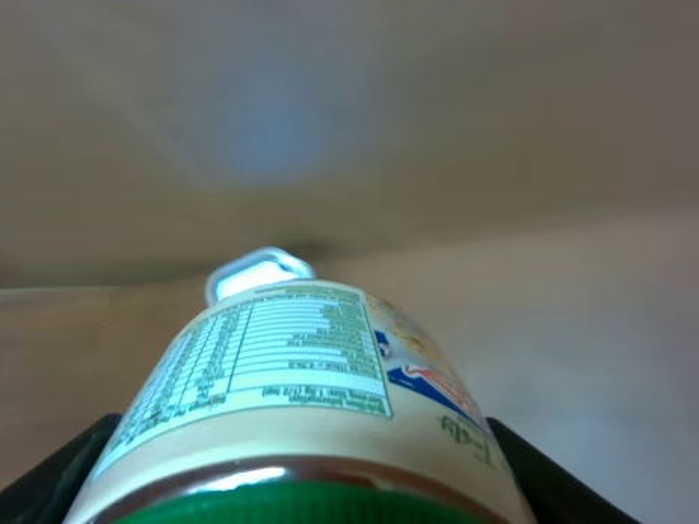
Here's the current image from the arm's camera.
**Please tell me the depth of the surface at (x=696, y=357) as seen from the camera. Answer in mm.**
377mm

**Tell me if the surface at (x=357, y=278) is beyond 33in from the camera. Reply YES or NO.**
NO

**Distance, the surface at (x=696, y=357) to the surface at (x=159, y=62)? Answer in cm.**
43.1cm

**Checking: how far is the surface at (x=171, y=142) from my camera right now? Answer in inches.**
14.6in

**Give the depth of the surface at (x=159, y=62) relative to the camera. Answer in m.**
0.307m

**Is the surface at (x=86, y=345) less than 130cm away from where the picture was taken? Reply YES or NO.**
YES

